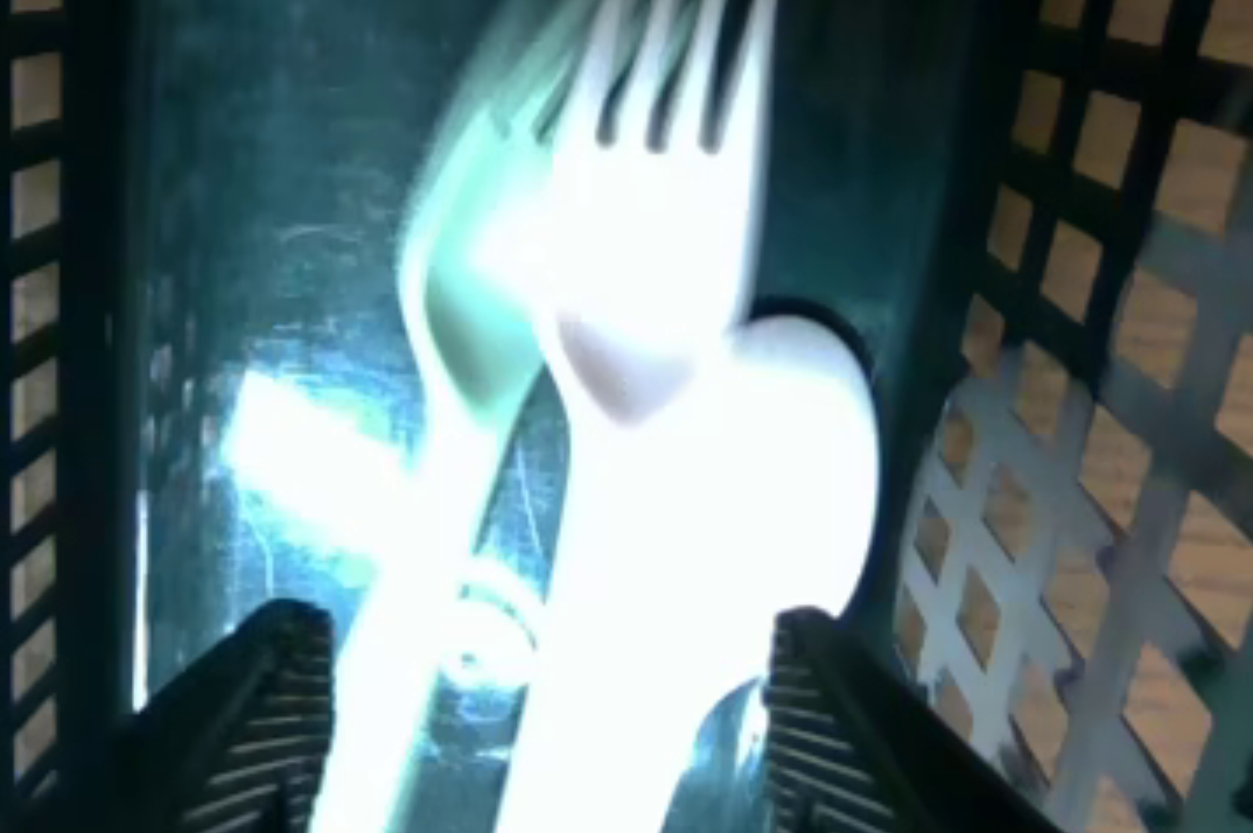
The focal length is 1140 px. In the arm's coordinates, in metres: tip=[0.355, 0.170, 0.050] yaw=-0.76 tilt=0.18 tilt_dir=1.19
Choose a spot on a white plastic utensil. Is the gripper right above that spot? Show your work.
White plastic utensil: pixel (463, 246)
Going straight down, the gripper lands at: (569, 468)
Error right in the image: about -0.013 m
Error up in the image: about 0.026 m
Image right, in the arm's axes = (cos(yaw), sin(yaw)) = (cos(-0.76), sin(-0.76)) = (0.725, -0.689)
Image up, in the arm's axes = (-sin(yaw), cos(yaw)) = (0.689, 0.725)
Move = error right * image right + error up * image up = -0.013 * (0.725, -0.689) + 0.026 * (0.689, 0.725) = (0.008, 0.028) m
Goal = tip + move = (0.355, 0.170) + (0.008, 0.028) = (0.363, 0.198) m
Distance to move = sqrt(0.008^2 + 0.028^2) = 0.029 m
Lined up (within 0.02 m)? 0.029 >= 0.02, so no
